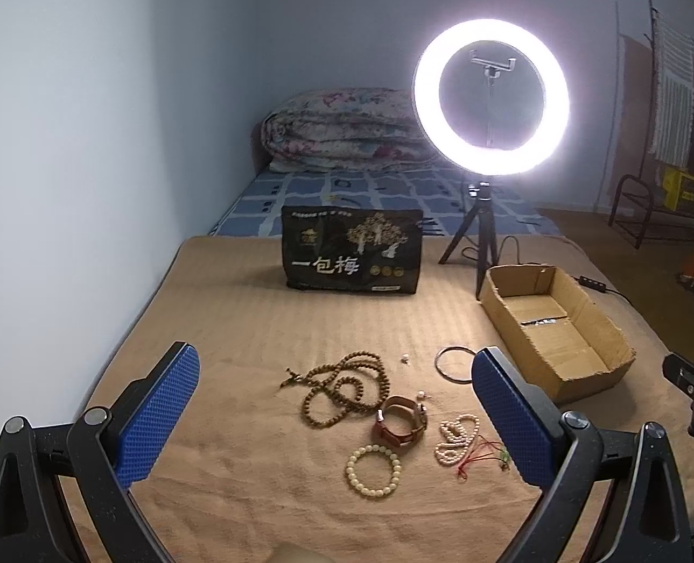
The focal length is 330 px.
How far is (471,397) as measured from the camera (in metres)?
0.39

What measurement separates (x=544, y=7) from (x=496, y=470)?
2136mm

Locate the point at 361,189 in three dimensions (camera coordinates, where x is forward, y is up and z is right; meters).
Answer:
(1.065, 0.303, 0.049)

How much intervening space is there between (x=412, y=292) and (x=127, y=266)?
497 millimetres

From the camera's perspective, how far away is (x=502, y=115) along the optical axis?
17.38 inches

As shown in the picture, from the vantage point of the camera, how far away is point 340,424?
36.1cm

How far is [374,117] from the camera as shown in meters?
1.12

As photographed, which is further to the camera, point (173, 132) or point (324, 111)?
point (324, 111)

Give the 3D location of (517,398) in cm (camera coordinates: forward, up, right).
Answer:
(8.1, -3.4, 4.8)

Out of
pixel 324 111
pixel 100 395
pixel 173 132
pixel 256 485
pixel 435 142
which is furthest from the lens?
pixel 324 111

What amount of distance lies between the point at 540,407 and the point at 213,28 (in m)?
1.03

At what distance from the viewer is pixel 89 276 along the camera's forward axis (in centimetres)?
37.1

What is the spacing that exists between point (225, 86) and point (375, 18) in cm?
95.6

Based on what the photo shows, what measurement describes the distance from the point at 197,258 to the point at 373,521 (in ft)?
1.93

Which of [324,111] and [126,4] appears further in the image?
[324,111]

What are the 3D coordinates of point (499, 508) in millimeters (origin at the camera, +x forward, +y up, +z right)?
(258, -241, 160)

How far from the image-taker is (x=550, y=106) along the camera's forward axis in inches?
15.97

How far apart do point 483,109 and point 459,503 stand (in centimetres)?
54.0

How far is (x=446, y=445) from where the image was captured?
0.33 metres

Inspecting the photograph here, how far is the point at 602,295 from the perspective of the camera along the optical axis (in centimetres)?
54.8

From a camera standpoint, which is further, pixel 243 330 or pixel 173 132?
pixel 173 132

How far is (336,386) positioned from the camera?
400mm

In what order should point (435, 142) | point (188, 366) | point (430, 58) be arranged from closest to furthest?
point (188, 366) → point (430, 58) → point (435, 142)
